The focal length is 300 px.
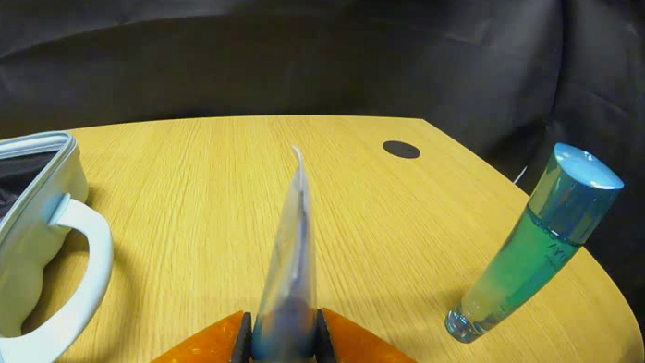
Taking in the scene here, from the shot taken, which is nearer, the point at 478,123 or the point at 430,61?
the point at 430,61

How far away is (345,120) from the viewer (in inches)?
18.40

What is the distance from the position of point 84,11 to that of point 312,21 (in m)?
0.354

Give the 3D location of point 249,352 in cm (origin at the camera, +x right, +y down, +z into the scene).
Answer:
(-2.9, 8.4, 10.4)

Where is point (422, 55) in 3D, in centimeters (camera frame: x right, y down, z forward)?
(18.4, -25.2, 45.8)

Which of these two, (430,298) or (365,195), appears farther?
(365,195)

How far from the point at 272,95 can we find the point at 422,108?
28.5 centimetres

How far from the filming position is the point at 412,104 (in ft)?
1.693

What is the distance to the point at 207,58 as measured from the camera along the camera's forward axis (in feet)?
1.208

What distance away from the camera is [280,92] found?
43.8 centimetres

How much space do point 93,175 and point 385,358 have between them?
0.336m

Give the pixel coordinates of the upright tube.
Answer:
(290, 260)

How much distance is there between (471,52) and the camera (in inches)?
18.51

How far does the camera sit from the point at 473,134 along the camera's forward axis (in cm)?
58.4

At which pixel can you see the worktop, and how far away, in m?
(198, 187), 0.264 m

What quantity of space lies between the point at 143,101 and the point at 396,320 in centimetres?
45.5

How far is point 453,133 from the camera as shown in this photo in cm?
58.2

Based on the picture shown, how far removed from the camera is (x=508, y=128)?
565 mm

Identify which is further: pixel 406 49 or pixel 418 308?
pixel 406 49
